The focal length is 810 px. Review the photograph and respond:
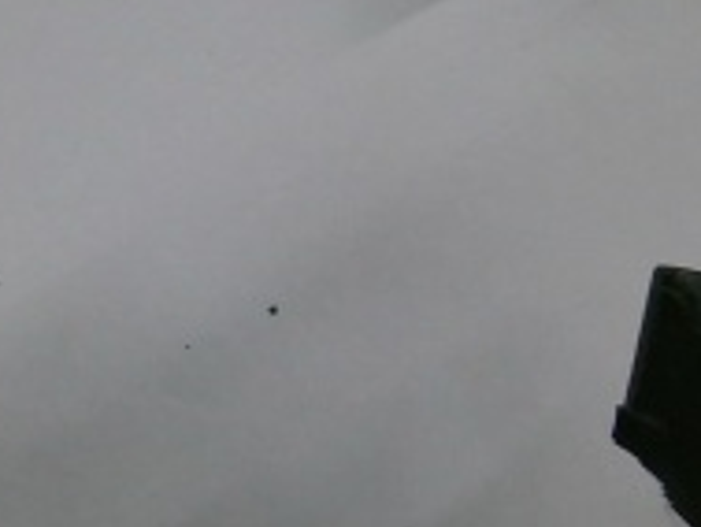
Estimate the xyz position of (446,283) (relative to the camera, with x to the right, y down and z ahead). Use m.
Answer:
(0.017, 0.004, 0.155)

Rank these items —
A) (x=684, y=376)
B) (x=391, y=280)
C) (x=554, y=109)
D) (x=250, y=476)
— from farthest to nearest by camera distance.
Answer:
(x=554, y=109) → (x=391, y=280) → (x=250, y=476) → (x=684, y=376)

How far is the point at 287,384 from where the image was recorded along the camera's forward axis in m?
0.143

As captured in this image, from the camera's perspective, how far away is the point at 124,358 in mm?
142

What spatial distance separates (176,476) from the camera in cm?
13.2

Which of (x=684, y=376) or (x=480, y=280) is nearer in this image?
(x=684, y=376)

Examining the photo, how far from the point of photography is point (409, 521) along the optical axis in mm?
132

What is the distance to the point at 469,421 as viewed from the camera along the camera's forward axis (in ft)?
0.466

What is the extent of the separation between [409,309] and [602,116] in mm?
61

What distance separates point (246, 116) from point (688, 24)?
98 mm

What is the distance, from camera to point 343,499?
0.133 metres

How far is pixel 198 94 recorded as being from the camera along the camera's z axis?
0.574 feet

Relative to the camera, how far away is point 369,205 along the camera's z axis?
6.42 inches

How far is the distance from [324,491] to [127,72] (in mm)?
103

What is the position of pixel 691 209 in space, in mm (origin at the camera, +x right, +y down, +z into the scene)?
(63, -10, 167)

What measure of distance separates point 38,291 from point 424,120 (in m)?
0.087

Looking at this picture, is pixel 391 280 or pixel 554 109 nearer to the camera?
pixel 391 280

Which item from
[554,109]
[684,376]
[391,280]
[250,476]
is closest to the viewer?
[684,376]

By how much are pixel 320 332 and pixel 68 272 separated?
0.050m

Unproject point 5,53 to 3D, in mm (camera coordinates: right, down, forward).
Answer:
(-80, -49, 178)

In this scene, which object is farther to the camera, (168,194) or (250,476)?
(168,194)

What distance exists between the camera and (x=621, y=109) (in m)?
0.179
